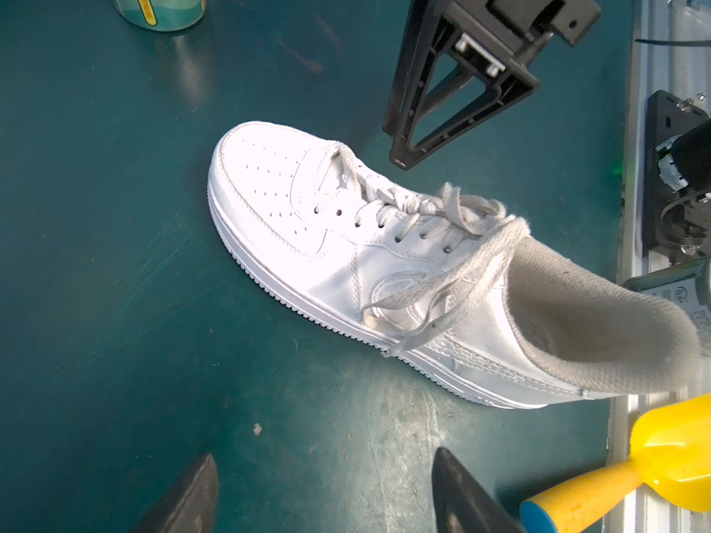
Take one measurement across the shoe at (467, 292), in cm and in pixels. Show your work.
Physical size ≈ 25.9 cm
Edges: (211, 161), (658, 391)
Apparent size = √((658 − 211)² + (391 − 161)²) = 503 px
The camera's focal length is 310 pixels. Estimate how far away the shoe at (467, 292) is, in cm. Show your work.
Distance from the camera = focal length × physical size ÷ apparent size = 310 × 25.9 ÷ 503 = 16.0 cm
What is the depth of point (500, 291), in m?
0.14
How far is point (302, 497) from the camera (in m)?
0.20
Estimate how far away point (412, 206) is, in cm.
18.4
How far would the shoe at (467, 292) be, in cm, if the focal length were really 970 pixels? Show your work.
Distance from the camera = focal length × physical size ÷ apparent size = 970 × 25.9 ÷ 503 = 49.9 cm
